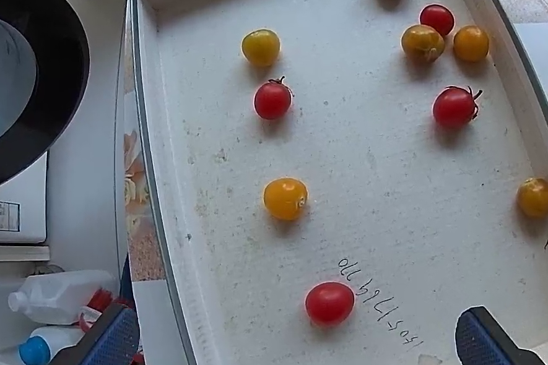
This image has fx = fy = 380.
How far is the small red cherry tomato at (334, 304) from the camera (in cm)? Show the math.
True size ≈ 2.4 cm
Opposite edges: (304, 304), (354, 304)
Size in the image = 354 - 304 = 50 px
Depth = focal length · true size / size in the image = 380 · 2.4 / 50 = 18.2 cm
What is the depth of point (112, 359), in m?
0.09
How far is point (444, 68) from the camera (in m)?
0.20
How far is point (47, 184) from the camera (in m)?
0.88
